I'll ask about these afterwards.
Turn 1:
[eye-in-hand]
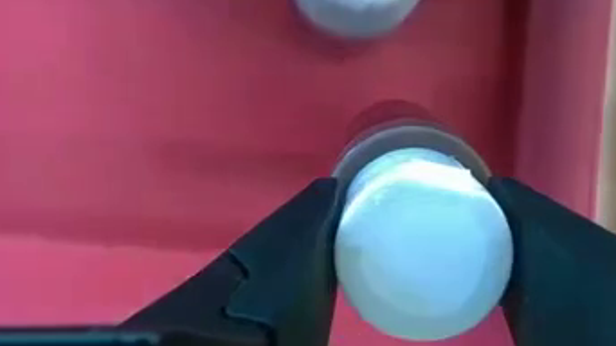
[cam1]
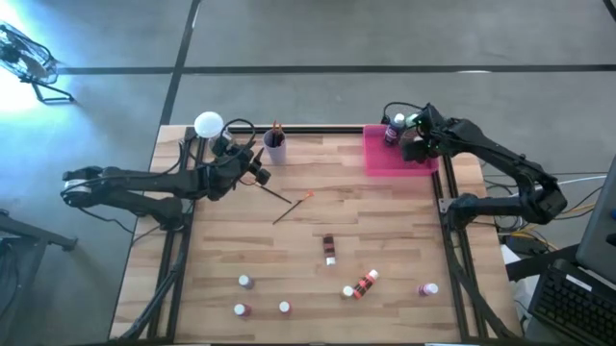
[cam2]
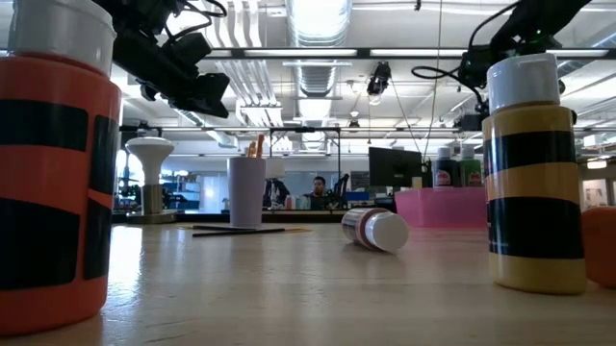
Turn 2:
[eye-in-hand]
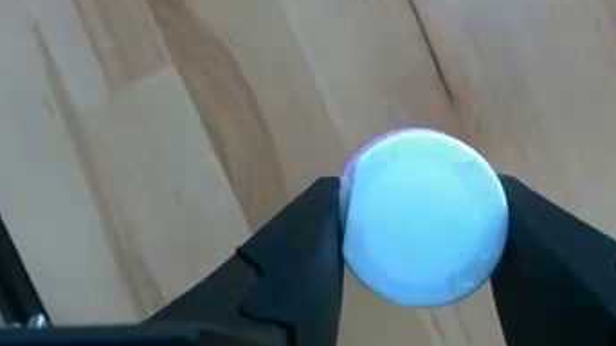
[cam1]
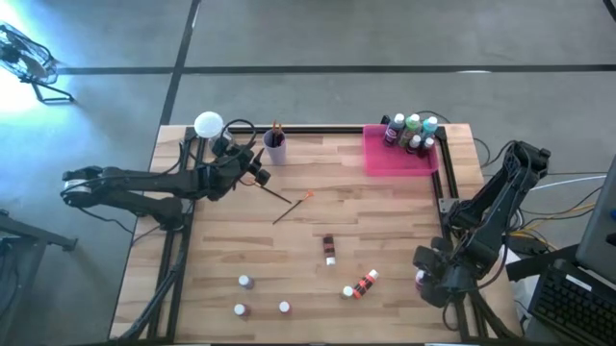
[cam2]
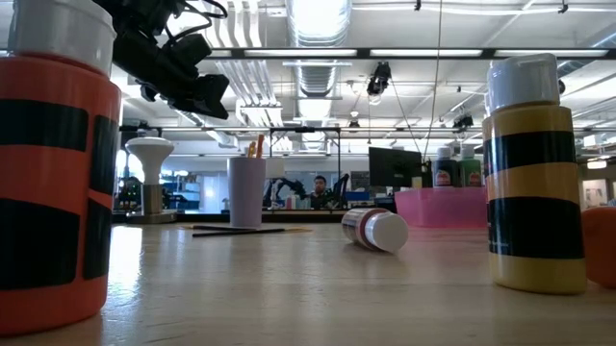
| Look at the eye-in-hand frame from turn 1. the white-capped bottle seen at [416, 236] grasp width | 26 mm. |
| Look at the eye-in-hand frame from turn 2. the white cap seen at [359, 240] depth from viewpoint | 90 mm. |
